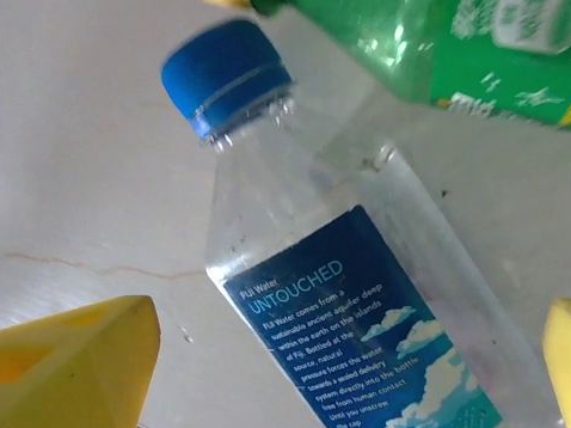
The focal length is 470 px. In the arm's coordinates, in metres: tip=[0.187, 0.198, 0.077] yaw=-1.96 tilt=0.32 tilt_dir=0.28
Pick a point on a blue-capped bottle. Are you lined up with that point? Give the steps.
Blue-capped bottle: pixel (336, 255)
Going straight down, the gripper lands at: (359, 299)
Error right in the image ≈ -0.005 m
Error up in the image ≈ 0.010 m
Image right, in the arm's axes = (cos(yaw), sin(yaw)) = (cos(-1.96), sin(-1.96)) = (-0.379, -0.925)
Image up, in the arm's axes = (-sin(yaw), cos(yaw)) = (0.925, -0.379)
Move = error right · image right + error up · image up = -0.005 · (-0.379, -0.925) + 0.010 · (0.925, -0.379) = (0.011, 0.001) m
Goal = tip + move = (0.187, 0.198) + (0.011, 0.001) = (0.198, 0.199) m
Distance to move = √(0.011² + 0.001²) = 0.011 m
Lined up (within 0.02 m)? 0.011 < 0.02, so yes
